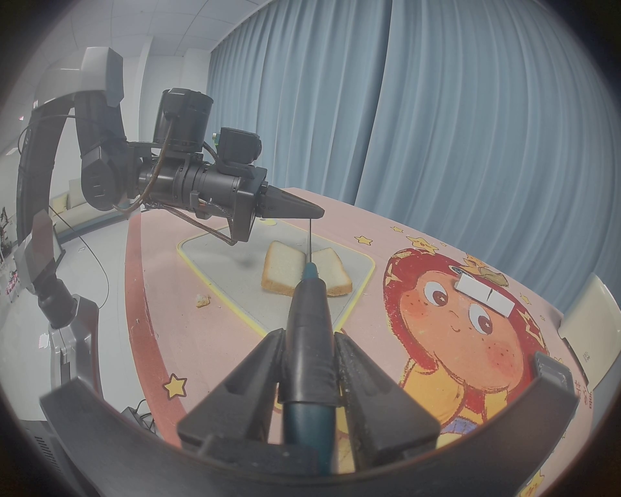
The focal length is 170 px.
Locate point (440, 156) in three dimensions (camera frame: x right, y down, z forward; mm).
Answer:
(659, -464, 646)

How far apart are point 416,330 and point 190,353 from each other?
0.699ft

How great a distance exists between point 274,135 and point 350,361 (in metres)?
1.669

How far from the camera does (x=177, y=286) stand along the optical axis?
153 millimetres

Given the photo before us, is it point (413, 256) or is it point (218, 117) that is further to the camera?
point (218, 117)

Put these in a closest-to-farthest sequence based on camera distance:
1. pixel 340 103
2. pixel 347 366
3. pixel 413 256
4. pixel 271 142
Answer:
1. pixel 347 366
2. pixel 413 256
3. pixel 340 103
4. pixel 271 142

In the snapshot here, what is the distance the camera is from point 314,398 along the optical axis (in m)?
0.047

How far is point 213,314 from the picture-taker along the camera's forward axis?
13.7 cm

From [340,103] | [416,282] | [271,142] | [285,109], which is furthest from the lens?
[271,142]

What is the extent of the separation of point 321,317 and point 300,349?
0.79 inches

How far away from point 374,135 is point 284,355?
3.425ft

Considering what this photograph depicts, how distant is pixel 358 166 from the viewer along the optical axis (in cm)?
94.2

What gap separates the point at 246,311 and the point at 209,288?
0.180ft

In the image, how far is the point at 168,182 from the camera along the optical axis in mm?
129

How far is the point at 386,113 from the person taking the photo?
705mm

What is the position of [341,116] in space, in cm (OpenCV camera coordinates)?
(19.9, -83.7, 88.1)

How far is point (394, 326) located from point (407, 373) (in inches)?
2.05

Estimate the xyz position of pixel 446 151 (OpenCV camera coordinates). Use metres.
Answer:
(0.670, -0.477, 0.605)

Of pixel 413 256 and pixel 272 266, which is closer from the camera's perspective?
pixel 272 266

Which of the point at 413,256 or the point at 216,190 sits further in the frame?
the point at 413,256

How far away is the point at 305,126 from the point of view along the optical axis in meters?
1.109

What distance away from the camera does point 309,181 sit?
1.242 m

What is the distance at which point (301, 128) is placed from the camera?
3.708 ft
